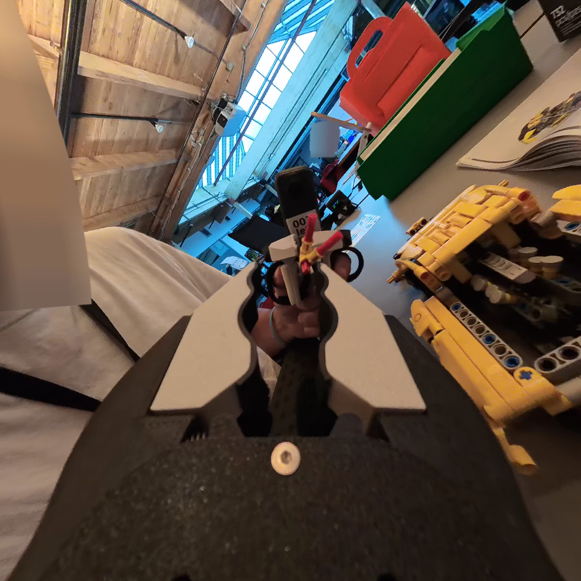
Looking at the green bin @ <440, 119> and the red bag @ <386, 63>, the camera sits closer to the green bin.
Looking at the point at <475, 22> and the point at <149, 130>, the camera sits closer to the point at <475, 22>.
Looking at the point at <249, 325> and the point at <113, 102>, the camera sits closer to the point at <249, 325>.
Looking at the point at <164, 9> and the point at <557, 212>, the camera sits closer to the point at <557, 212>.
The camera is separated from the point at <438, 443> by 2 inches.
